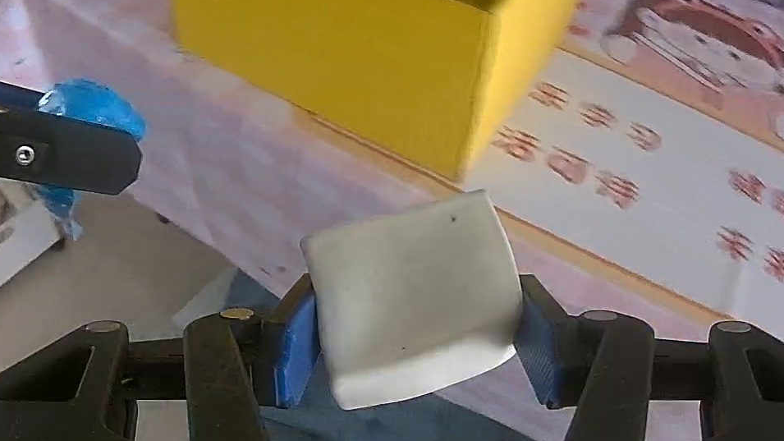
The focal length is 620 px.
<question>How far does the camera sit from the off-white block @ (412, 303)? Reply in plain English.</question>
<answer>The depth is 124 millimetres.</answer>
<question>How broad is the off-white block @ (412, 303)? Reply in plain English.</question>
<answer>Looks like 43 millimetres.</answer>
